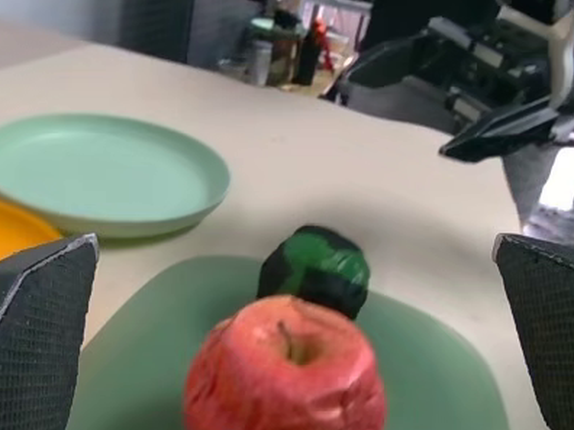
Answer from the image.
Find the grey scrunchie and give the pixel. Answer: not in the image
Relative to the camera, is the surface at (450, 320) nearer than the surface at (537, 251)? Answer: no
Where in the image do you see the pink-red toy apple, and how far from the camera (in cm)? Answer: (283, 403), 18.8 cm
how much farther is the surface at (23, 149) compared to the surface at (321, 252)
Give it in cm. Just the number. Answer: 14.5
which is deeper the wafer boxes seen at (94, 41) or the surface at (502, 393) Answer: no wafer boxes visible
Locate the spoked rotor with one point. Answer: no spoked rotor visible
